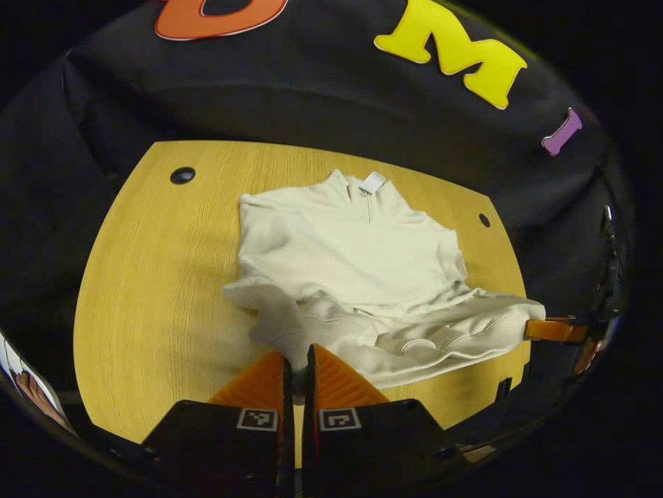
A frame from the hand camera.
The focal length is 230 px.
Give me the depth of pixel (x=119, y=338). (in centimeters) 16.0 centimeters
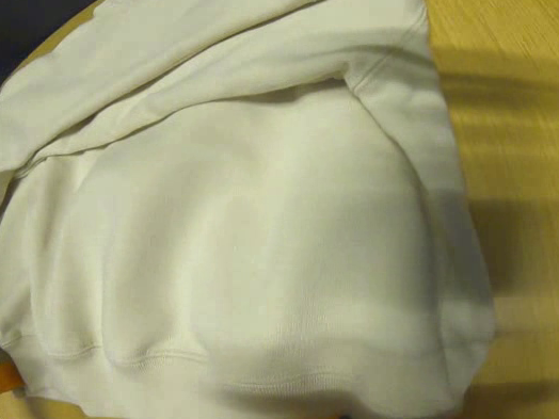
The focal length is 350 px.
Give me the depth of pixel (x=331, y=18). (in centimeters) 15.6 centimeters
